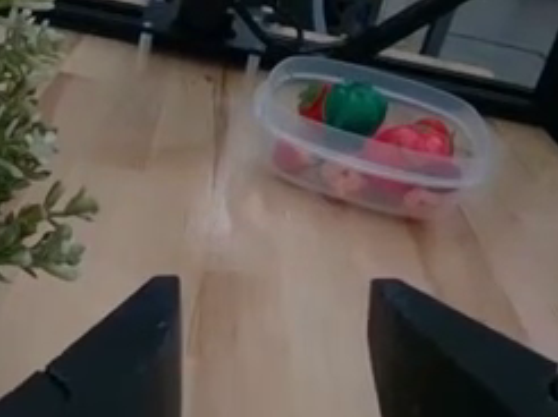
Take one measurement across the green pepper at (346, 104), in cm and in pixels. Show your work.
Real size ≈ 4.6 cm
Edge pixels: (325, 97), (383, 116)
Apparent size = sqrt((383 - 325)^2 + (116 - 97)^2) = 61 px
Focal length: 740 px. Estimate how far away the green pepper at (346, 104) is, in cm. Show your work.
Distance = focal length * real size / apparent size = 740 * 4.6 / 61 = 55.8 cm
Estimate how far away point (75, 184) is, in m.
0.45
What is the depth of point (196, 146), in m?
0.53
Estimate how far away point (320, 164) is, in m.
0.50
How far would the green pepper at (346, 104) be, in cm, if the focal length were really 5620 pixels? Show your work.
Distance = focal length * real size / apparent size = 5620 * 4.6 / 61 = 423.8 cm
